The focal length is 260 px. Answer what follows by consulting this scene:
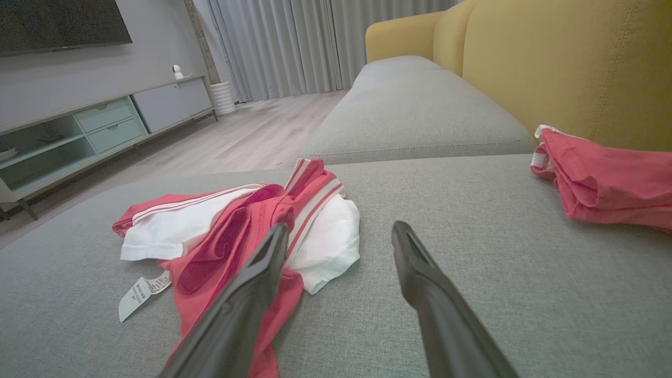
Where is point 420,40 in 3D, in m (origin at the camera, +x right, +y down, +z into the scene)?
(0.768, -1.553, 2.333)

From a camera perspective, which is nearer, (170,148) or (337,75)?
(170,148)

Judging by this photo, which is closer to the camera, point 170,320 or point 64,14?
point 170,320

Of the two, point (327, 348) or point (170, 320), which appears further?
point (170, 320)

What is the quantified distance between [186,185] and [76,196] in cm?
181.9

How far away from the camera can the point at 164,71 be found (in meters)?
2.607

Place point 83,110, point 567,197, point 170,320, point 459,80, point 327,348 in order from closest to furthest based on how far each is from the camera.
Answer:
point 327,348
point 170,320
point 567,197
point 459,80
point 83,110

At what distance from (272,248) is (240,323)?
0.096ft

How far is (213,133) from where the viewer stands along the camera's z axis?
249.1 centimetres

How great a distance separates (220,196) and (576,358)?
33.8 cm

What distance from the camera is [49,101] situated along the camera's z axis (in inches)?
67.31

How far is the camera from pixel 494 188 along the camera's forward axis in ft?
0.993

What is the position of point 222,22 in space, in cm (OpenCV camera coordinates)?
(-150.1, -247.7, 332.7)

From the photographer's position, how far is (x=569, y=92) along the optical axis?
48.6 centimetres

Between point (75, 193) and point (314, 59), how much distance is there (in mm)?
2933

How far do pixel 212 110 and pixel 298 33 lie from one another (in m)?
1.507

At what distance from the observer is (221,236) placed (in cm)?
21.5

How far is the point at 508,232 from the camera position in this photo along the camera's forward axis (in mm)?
235

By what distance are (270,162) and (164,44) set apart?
2222 mm

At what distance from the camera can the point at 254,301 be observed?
75mm

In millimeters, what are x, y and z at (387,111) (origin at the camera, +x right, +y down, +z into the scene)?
(141, -275, 714)

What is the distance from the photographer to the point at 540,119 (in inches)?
22.86

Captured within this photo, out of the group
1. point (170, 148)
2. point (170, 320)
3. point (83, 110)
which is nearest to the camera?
point (170, 320)
